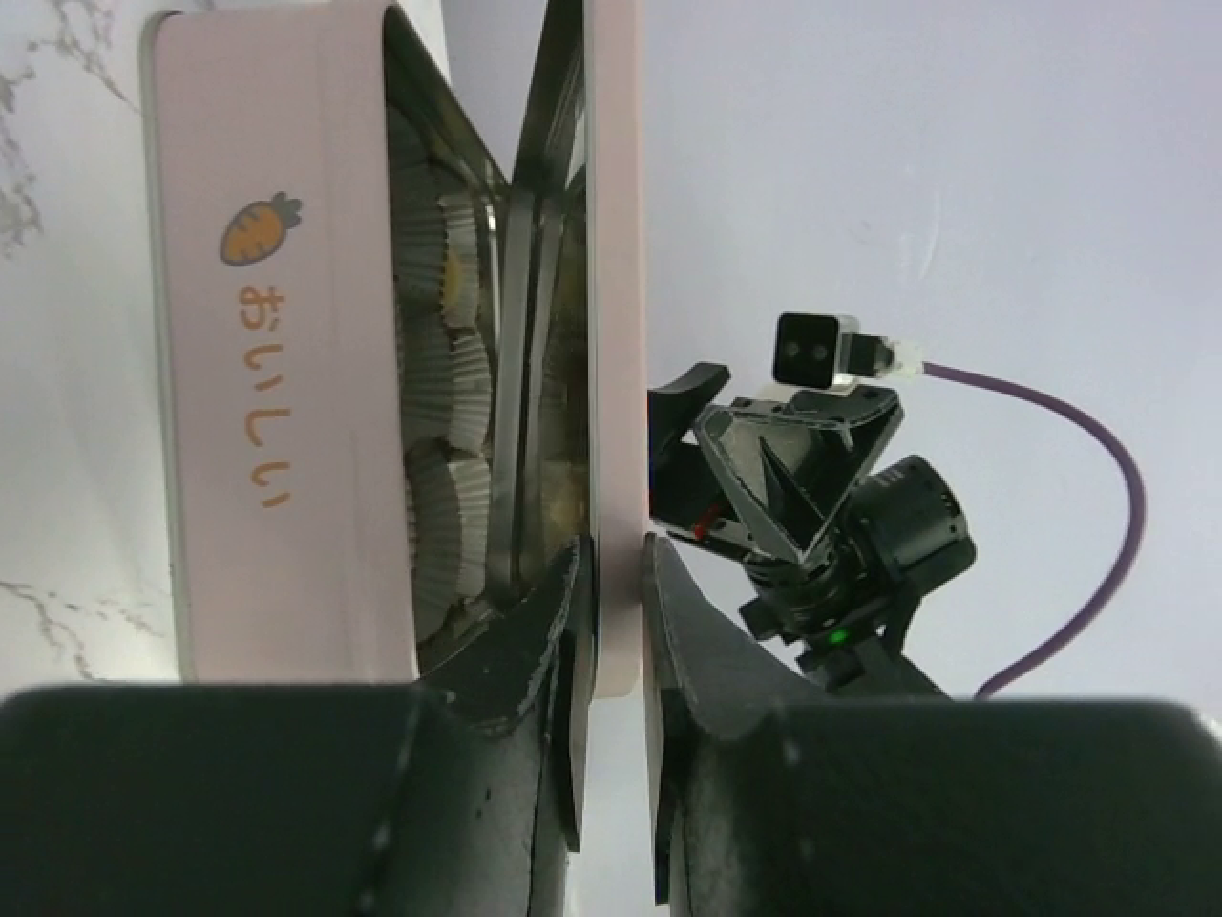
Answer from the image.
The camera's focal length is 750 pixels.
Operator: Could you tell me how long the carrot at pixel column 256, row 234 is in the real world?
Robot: 21 mm
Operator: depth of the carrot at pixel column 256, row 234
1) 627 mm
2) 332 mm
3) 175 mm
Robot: 3
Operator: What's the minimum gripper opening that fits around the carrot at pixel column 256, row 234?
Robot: 13 mm
